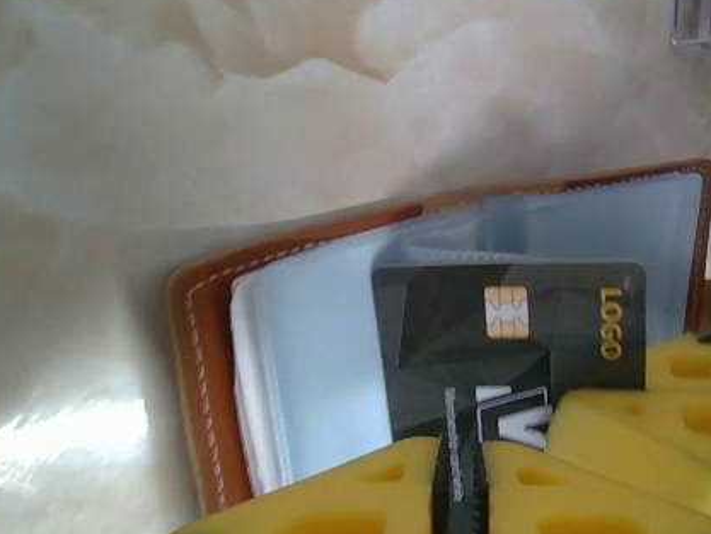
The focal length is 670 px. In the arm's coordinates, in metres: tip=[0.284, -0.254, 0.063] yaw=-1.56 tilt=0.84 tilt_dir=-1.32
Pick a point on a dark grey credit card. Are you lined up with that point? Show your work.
Dark grey credit card: pixel (512, 325)
Going straight down, the gripper lands at: (277, 363)
Error right in the image ≈ 0.039 m
Error up in the image ≈ 0.002 m
Image right, in the arm's axes = (cos(yaw), sin(yaw)) = (cos(-1.56), sin(-1.56)) = (0.011, -1.000)
Image up, in the arm's axes = (-sin(yaw), cos(yaw)) = (1.000, 0.011)
Move = error right × image right + error up × image up = 0.039 × (0.011, -1.000) + 0.002 × (1.000, 0.011) = (0.002, -0.039) m
Target = tip + move = (0.284, -0.254) + (0.002, -0.039) = (0.286, -0.293) m
Length of the move = √(0.002² + (-0.039)²) = 0.039 m
Lined up (within 0.02 m)? 0.039 ≥ 0.02, so no
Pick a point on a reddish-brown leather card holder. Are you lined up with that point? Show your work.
Reddish-brown leather card holder: pixel (205, 359)
Going straight down, the gripper lands at: (277, 363)
Error right in the image ≈ -0.014 m
Error up in the image ≈ 0.006 m
Image right, in the arm's axes = (cos(yaw), sin(yaw)) = (cos(-1.56), sin(-1.56)) = (0.011, -1.000)
Image up, in the arm's axes = (-sin(yaw), cos(yaw)) = (1.000, 0.011)
Move = error right × image right + error up × image up = -0.014 × (0.011, -1.000) + 0.006 × (1.000, 0.011) = (0.006, 0.014) m
Target = tip + move = (0.284, -0.254) + (0.006, 0.014) = (0.290, -0.240) m
Length of the move = √(0.006² + 0.014²) = 0.015 m
Lined up (within 0.02 m)? 0.015 < 0.02, so yes
